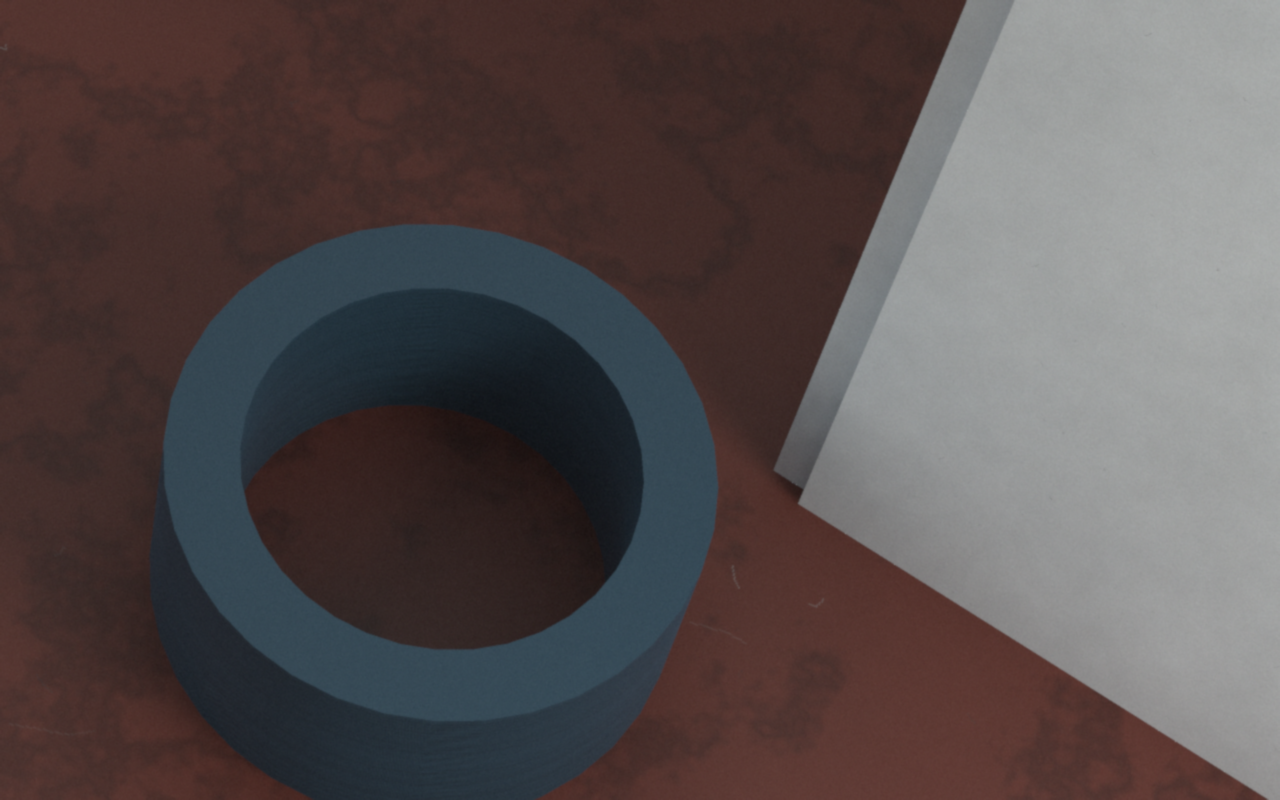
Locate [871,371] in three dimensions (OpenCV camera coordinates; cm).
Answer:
(4.4, -0.5, 77.6)

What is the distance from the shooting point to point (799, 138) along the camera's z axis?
87.0 cm

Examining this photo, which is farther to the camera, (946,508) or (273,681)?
(946,508)

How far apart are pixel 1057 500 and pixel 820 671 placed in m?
0.067

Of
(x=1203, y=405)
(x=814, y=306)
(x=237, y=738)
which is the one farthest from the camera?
(x=814, y=306)

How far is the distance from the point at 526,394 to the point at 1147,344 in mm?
144

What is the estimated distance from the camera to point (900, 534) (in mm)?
815

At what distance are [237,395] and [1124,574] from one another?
0.172 meters

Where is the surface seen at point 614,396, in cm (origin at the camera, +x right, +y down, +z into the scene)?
(-0.5, -0.1, 78.2)

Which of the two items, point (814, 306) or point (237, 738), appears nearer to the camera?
point (237, 738)

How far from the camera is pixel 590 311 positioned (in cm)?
78.6

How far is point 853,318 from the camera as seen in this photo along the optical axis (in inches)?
30.41

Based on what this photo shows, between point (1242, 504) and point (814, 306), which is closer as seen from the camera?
point (1242, 504)

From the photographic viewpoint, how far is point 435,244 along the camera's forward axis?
788 millimetres

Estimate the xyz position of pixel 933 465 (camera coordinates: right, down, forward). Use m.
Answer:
(0.057, 0.013, 0.789)

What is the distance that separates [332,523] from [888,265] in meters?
0.131

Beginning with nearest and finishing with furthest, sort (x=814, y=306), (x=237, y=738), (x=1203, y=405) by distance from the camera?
(x=1203, y=405), (x=237, y=738), (x=814, y=306)

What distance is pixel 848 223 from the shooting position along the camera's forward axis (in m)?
0.862

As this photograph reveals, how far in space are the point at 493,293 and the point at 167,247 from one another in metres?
0.084

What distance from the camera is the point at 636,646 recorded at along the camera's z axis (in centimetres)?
75.4

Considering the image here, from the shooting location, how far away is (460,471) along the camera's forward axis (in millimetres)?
820

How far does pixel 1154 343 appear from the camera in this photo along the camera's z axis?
2.358 ft

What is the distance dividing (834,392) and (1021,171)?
0.105m
